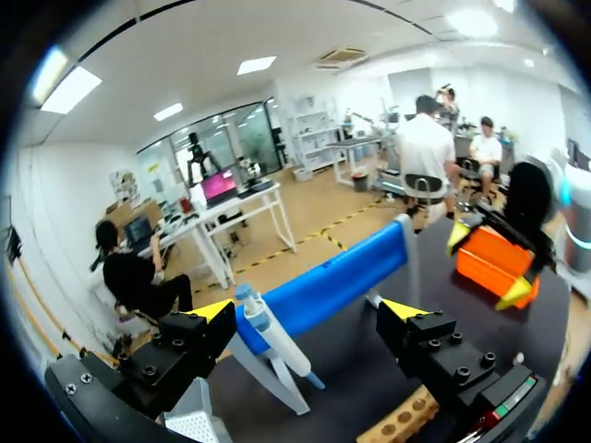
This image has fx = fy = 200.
(1) Find the depth of the pipette at column 272, row 337. In centimeters, please. Return JSON.
Solution: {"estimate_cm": 18}
(2) Find the depth of the spot at column 368, row 199. In centimeters, please. Return JSON.
Solution: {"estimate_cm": 267}
(3) Find the depth of the spot at column 252, row 208. In centimeters, please. Return JSON.
Solution: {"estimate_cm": 353}
(4) Find the depth of the spot at column 203, row 167. In centimeters, please. Return JSON.
Solution: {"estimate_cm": 248}
(5) Find the depth of the spot at column 183, row 132. In centimeters, please. Return JSON.
Solution: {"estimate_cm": 412}
